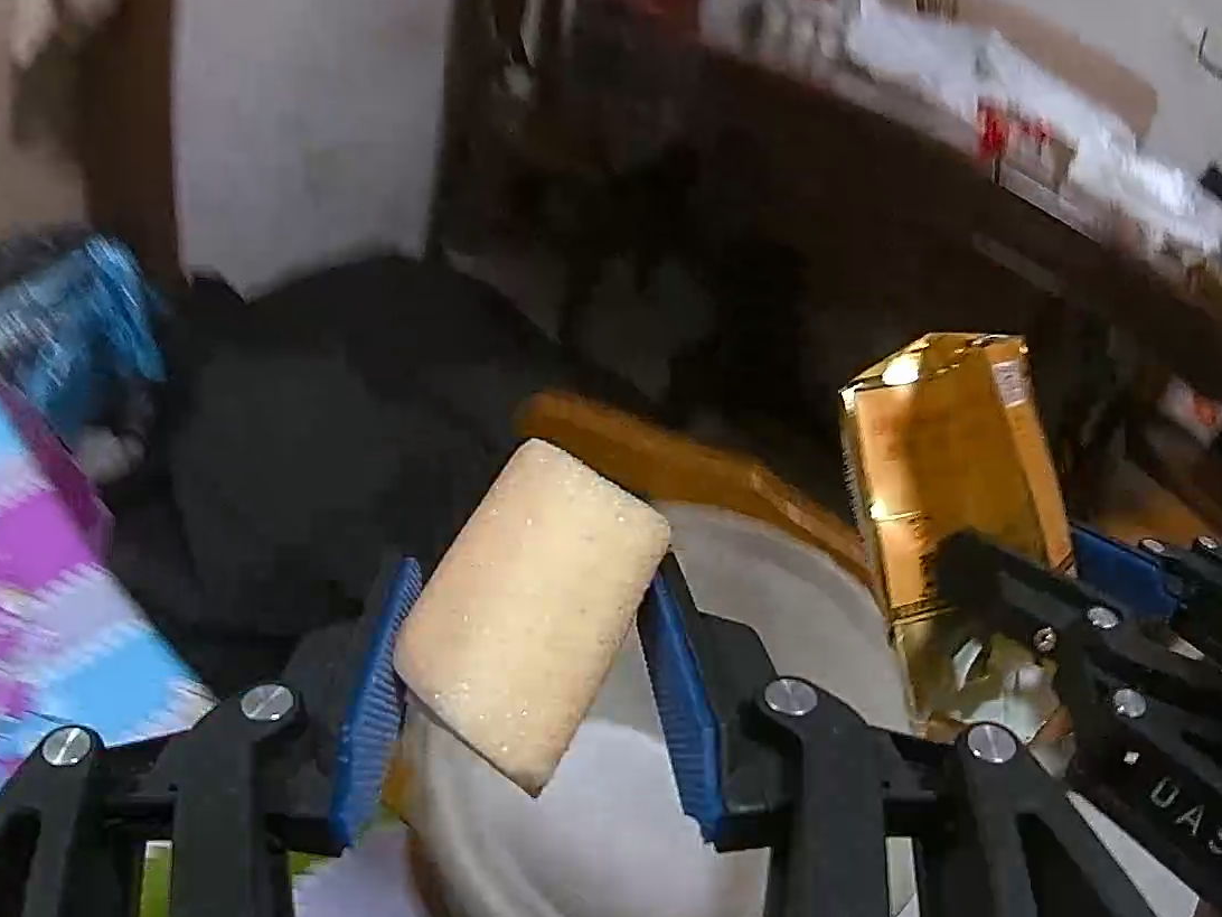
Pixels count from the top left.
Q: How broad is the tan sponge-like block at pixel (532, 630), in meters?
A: 0.030 meters
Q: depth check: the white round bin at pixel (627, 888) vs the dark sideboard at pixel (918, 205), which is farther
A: the dark sideboard
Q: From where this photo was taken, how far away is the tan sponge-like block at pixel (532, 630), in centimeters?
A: 9.4 centimeters
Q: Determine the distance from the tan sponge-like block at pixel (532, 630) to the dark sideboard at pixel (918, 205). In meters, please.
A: 0.604 meters
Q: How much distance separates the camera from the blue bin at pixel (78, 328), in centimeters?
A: 76.8 centimeters
